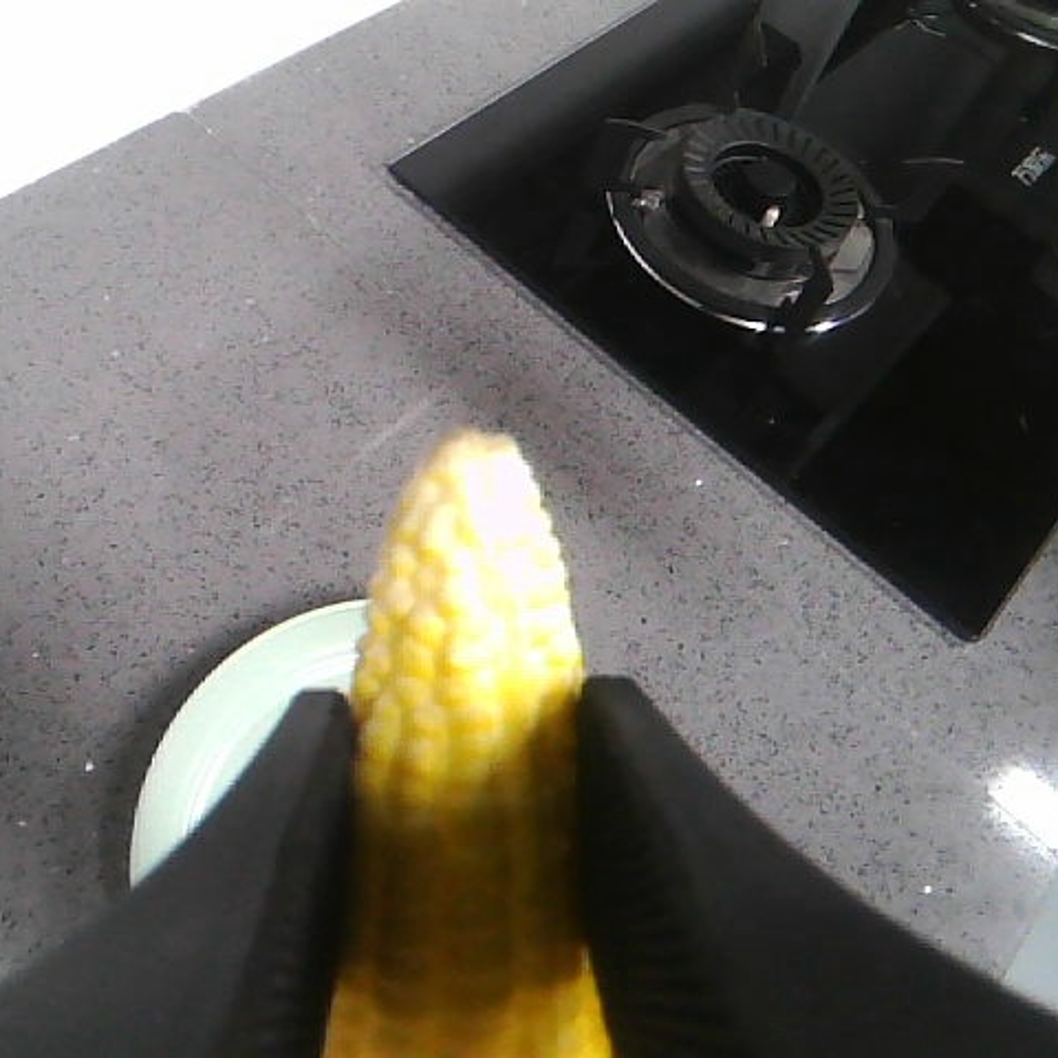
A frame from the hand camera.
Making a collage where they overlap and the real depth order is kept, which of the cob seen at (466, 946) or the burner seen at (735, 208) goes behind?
the burner
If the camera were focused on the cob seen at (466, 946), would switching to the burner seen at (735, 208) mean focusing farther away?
yes
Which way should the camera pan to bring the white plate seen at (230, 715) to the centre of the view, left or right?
left
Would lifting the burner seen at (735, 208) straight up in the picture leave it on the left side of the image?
no
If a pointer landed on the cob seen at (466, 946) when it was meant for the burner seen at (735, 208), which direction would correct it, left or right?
right
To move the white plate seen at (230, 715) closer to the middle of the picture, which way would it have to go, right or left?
right
